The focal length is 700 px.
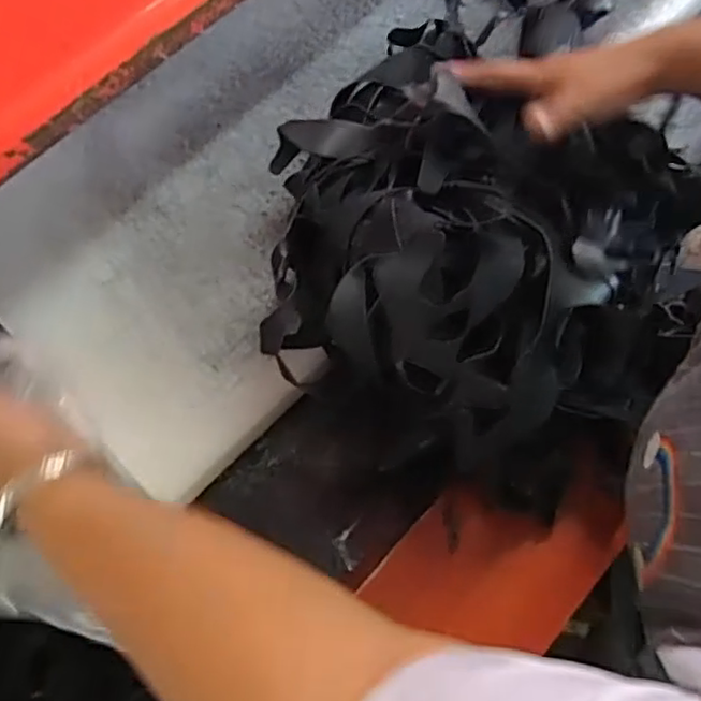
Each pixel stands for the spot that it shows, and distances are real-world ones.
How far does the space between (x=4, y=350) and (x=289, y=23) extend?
421 millimetres

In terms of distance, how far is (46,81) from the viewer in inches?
18.83

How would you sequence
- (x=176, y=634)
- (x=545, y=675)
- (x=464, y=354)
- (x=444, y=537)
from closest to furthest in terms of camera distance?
(x=545, y=675)
(x=176, y=634)
(x=464, y=354)
(x=444, y=537)

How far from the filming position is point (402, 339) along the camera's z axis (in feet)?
1.389

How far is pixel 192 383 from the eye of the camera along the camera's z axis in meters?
0.525

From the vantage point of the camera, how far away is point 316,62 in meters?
0.656

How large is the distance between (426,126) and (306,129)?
0.406 feet

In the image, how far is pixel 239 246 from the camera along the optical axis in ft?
1.888

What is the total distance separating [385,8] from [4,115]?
15.14 inches

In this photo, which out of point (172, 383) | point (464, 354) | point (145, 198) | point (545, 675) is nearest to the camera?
point (545, 675)

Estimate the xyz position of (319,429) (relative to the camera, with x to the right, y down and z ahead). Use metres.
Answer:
(-0.023, 0.059, 0.530)

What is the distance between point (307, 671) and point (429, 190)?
11.22 inches

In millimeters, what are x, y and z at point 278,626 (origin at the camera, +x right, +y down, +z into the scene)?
(-32, 122, 318)

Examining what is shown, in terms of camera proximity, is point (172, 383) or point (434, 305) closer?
point (434, 305)

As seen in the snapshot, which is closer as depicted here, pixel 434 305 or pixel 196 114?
pixel 434 305

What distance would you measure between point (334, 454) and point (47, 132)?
0.308 meters

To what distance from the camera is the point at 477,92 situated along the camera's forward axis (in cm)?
50.0

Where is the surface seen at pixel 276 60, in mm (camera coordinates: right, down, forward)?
(-72, -283, 663)

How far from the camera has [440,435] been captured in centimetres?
49.1

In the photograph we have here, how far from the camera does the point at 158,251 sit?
0.580m

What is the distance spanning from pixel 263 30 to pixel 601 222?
1.319 feet

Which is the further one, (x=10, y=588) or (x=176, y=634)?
(x=10, y=588)

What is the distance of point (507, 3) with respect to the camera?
2.148 ft
